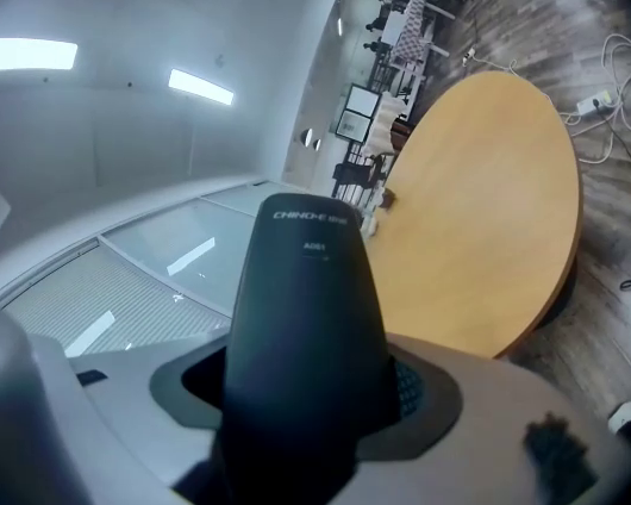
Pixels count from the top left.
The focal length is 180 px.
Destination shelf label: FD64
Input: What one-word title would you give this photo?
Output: Office
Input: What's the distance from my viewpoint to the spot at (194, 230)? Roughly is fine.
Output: Its depth is about 1167mm.
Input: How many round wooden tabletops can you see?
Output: There is one round wooden tabletop.
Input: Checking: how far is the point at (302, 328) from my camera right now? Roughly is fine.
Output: Around 68mm.
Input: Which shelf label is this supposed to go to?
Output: Shelf label FD64
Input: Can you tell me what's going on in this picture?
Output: It's a sideways, wide-angle view of an indoor room, with a dark gripper part in front, a round light-wood table, a wood-look floor with white cables, and glass panels along one side.
